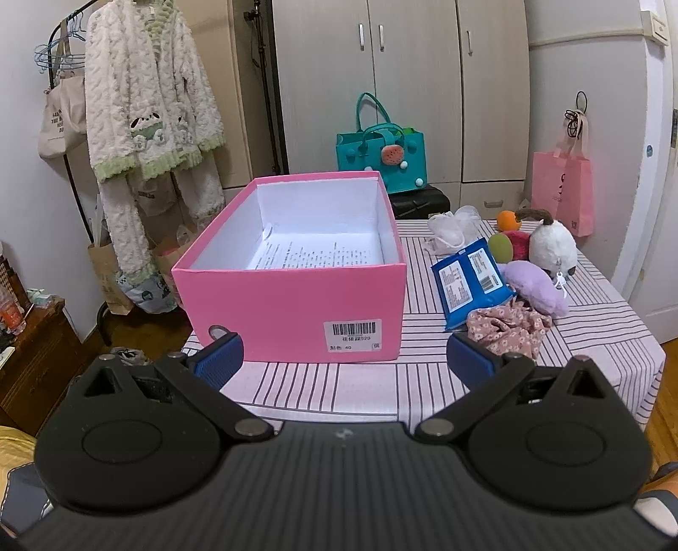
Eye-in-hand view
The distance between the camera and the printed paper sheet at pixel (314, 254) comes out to 48 centimetres.
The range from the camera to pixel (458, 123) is 112 centimetres.
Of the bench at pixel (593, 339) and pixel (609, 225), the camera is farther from pixel (609, 225).
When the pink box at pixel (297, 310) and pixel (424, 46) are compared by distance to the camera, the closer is the pink box at pixel (297, 310).
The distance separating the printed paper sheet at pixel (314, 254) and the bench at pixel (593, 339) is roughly 41 centimetres.
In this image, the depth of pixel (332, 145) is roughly 112 centimetres.
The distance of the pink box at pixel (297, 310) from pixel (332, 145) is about 98 centimetres.
